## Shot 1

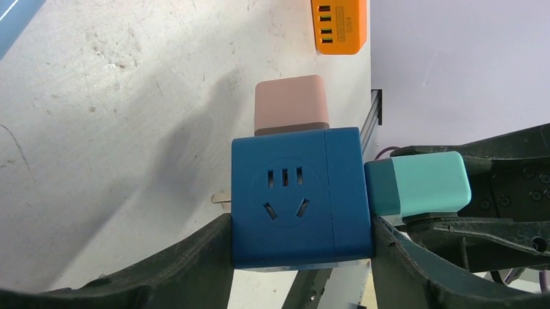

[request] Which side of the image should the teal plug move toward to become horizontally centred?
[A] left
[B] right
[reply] [A]
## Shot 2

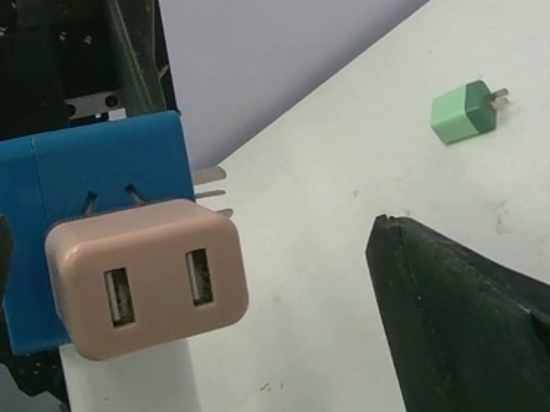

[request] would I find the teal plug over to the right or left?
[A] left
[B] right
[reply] [B]
